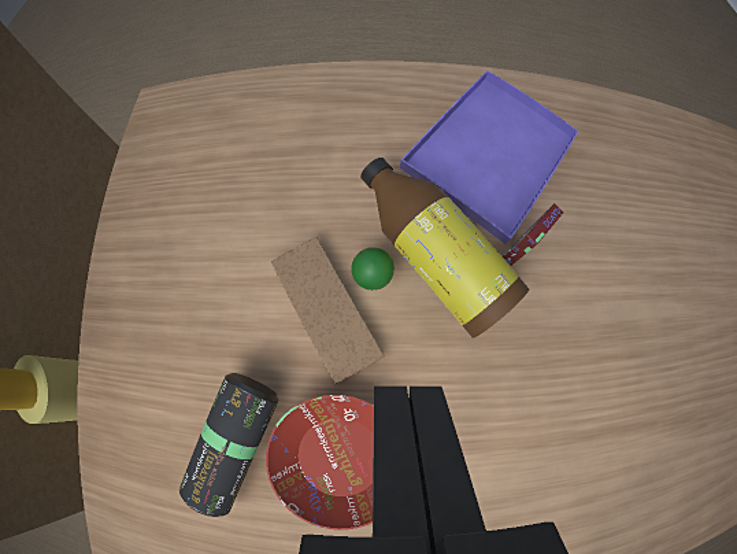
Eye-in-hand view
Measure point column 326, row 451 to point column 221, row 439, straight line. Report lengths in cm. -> 9.7
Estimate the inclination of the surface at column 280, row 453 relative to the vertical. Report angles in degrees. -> 38
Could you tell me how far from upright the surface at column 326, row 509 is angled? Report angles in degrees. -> 39
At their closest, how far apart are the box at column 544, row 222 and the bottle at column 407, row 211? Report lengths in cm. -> 0.8
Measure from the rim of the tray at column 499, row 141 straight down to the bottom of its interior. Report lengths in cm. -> 1.5
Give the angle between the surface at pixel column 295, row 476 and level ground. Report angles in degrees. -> 48
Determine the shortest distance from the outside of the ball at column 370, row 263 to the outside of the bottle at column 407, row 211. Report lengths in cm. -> 0.9
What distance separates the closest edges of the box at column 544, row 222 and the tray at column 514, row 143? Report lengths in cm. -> 0.6
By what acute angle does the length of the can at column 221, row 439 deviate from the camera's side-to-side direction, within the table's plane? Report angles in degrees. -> 66
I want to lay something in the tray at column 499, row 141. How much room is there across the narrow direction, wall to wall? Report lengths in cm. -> 13.6
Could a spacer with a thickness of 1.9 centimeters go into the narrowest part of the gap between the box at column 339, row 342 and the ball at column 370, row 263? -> Nope
